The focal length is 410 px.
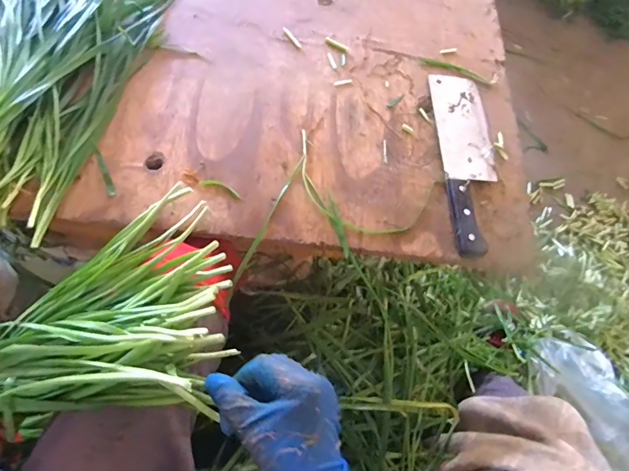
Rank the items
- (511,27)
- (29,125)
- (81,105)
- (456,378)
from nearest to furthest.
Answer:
1. (29,125)
2. (81,105)
3. (456,378)
4. (511,27)

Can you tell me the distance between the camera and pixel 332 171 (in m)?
0.49

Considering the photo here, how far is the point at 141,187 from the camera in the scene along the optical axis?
1.509 ft

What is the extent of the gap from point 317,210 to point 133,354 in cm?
23.6

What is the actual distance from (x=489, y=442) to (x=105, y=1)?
28.62 inches

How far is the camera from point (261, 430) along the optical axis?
0.28 m

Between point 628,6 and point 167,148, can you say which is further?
point 628,6

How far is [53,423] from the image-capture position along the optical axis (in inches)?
14.15

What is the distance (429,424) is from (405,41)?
1.825ft

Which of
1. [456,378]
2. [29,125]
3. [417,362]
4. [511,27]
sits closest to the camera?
[29,125]

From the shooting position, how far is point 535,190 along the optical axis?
102.5 cm

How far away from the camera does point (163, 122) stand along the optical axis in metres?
0.50

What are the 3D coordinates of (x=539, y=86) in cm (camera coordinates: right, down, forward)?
(67.9, -44.9, 123.2)

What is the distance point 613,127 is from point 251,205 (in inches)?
46.22

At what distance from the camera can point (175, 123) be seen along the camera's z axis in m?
0.50

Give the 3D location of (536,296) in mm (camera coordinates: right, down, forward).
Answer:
(488, 134, 897)

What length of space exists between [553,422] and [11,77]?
731 mm

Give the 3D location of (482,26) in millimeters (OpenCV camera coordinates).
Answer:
(260, -323, 630)

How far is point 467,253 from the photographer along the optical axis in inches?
17.56

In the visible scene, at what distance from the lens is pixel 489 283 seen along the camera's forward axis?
894mm

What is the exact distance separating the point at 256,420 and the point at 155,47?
490mm

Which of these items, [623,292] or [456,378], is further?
[623,292]

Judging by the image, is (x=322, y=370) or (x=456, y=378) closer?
(x=322, y=370)
